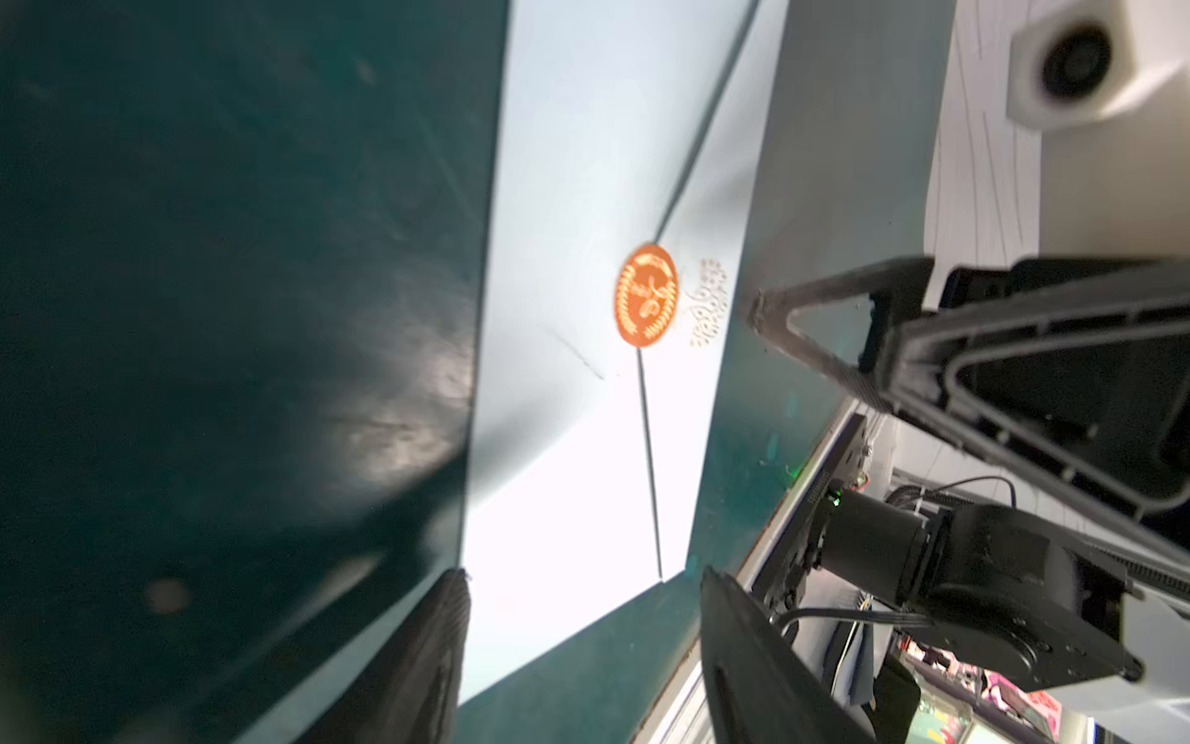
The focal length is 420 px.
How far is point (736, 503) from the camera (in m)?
0.23
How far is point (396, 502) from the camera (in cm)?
9.2
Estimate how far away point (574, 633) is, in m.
0.15
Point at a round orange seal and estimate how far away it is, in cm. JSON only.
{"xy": [646, 290], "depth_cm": 13.6}
